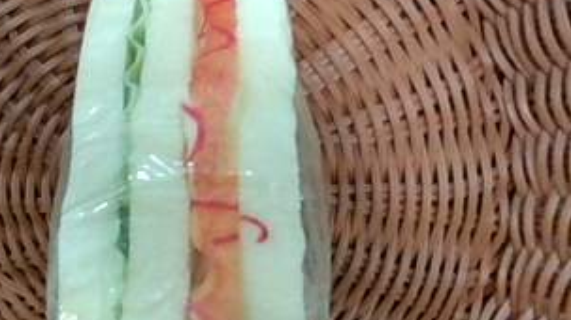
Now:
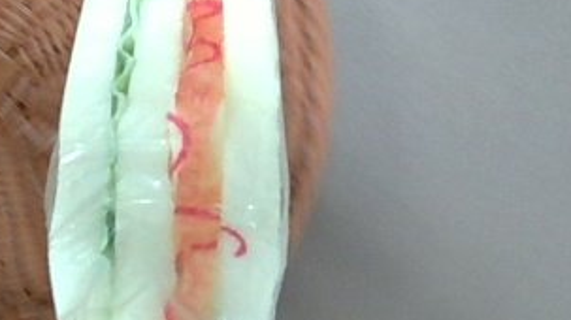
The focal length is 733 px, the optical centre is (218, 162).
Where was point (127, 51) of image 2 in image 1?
moved
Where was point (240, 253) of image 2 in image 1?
moved
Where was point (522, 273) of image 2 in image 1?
out of view
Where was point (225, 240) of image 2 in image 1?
moved
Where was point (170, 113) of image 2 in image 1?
moved
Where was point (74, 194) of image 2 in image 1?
moved
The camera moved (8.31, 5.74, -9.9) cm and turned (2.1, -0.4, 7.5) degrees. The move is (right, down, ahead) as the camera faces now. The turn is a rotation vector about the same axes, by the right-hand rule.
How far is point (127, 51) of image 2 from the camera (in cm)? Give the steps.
Same point in image 1: it moved, so can't triangulate
Depth: about 15.1 cm
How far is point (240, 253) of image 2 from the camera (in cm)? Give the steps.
Same point in image 1: it moved, so can't triangulate
Depth: about 13.6 cm
